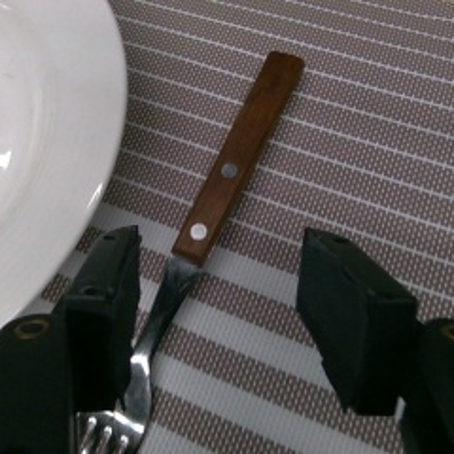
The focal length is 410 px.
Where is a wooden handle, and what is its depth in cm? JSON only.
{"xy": [273, 87], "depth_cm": 16.9}
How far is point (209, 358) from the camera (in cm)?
15.0
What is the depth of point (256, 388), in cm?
14.5
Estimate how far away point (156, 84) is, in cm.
18.7
